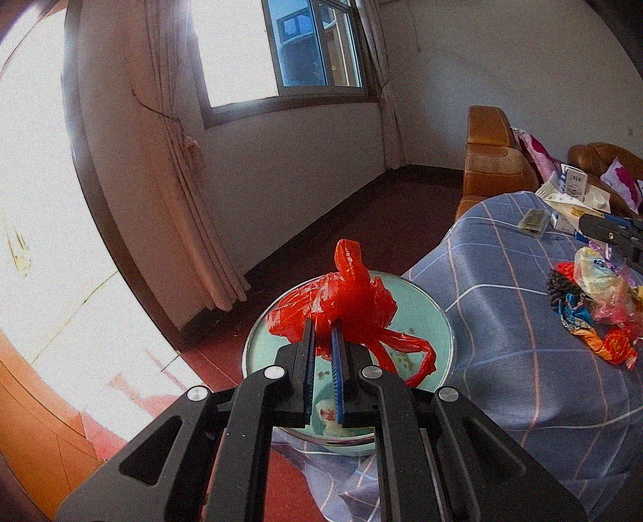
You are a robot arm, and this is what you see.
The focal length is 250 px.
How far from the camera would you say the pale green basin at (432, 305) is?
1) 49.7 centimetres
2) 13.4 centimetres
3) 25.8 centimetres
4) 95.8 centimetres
3
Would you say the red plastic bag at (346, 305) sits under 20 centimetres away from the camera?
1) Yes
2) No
1
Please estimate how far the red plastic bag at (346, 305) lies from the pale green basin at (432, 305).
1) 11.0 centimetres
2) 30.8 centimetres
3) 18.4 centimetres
3
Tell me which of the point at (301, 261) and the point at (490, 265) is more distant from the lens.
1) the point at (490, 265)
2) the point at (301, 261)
2
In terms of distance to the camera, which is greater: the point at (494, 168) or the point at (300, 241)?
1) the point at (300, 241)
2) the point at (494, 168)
1
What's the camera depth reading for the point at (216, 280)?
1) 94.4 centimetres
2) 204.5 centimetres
1
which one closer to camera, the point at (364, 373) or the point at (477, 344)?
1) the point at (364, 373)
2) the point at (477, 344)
1
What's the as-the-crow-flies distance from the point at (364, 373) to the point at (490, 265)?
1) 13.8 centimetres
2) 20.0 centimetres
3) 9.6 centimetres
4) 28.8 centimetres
4
